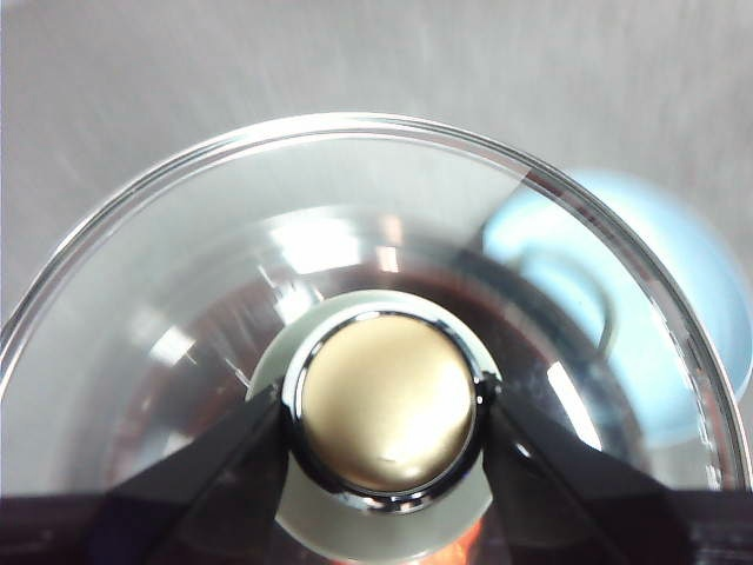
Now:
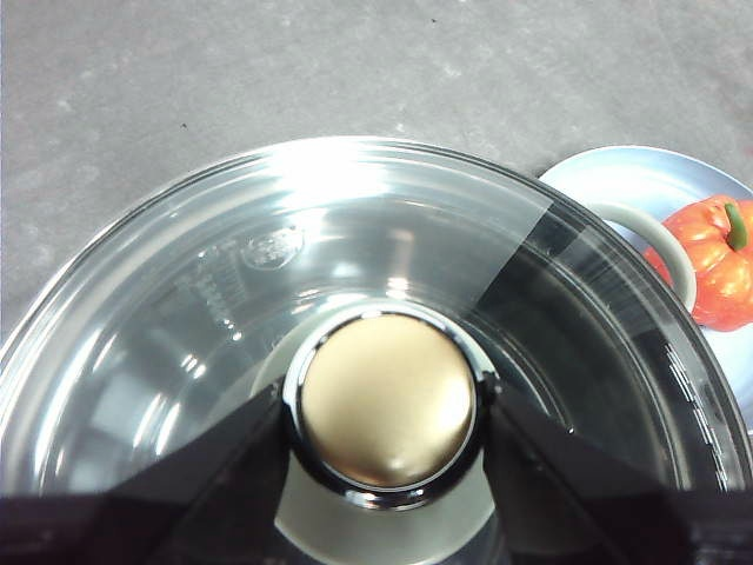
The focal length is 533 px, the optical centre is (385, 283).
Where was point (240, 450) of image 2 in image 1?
on the gripper
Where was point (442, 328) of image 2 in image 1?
moved
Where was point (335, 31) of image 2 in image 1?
[316, 100]
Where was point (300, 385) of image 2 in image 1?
moved
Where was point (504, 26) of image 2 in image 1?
[465, 86]
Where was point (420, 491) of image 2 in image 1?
moved
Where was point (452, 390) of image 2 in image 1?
moved
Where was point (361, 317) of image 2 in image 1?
moved
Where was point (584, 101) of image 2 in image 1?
[538, 150]
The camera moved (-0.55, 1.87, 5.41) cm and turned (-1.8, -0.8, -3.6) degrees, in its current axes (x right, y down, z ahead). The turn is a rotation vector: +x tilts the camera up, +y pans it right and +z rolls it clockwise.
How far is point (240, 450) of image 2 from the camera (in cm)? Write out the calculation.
In image 1: it moves with the camera, so can't triangulate
Depth by eye ≈ 9.2 cm
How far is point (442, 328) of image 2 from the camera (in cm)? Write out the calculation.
In image 1: it moved, so can't triangulate
Depth by eye ≈ 11.4 cm
